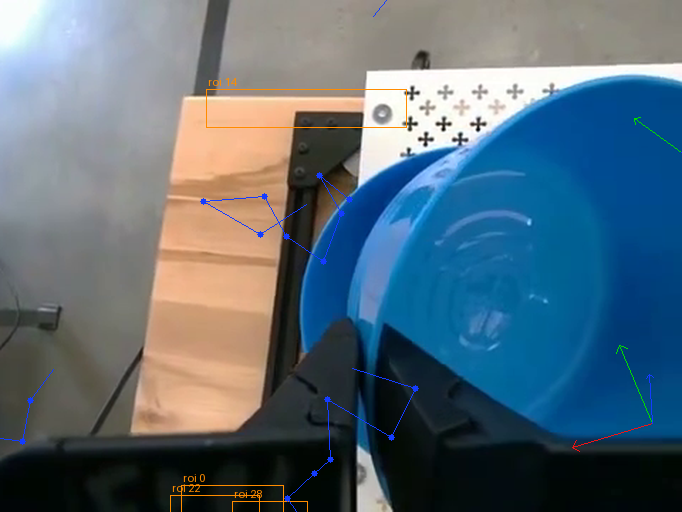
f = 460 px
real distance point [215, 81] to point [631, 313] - 141.2 centimeters
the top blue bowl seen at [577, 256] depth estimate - 14.9 centimeters
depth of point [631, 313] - 15.0 centimeters
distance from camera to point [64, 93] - 147.0 centimeters
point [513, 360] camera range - 15.2 centimeters
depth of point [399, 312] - 13.1 centimeters
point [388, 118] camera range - 22.8 centimeters
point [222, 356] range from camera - 36.4 centimeters
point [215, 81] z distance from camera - 136.7 centimeters
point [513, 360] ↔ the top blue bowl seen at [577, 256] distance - 3.9 centimeters
